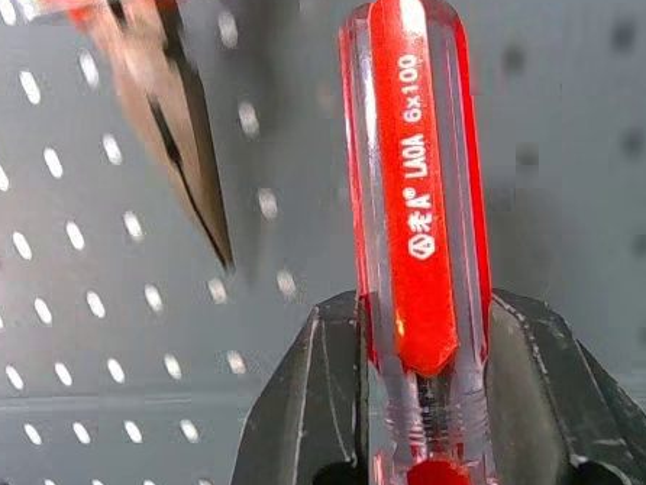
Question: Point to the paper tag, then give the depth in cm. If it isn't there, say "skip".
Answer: skip

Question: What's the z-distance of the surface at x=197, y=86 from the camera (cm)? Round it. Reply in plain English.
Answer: From the viewpoint of this photo, the surface at x=197, y=86 is 16 cm away.

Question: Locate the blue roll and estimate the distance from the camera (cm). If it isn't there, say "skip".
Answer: skip

